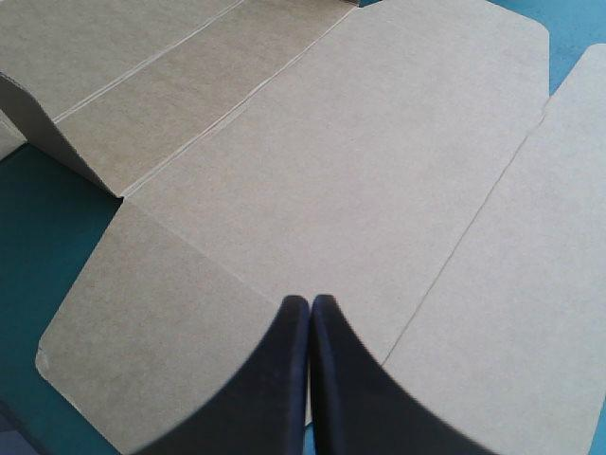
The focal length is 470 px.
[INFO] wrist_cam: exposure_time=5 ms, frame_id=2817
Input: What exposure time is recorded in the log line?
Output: The recorded exposure time is 5 ms.
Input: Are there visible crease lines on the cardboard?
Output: Yes, there are visible crease lines on the cardboard.
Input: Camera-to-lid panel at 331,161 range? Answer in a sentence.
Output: I'd say 32.7 cm.
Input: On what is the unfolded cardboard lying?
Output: On a blue-green surface
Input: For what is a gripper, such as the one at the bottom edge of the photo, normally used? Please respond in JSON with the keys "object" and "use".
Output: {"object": "gripper", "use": "grasping and holding objects"}
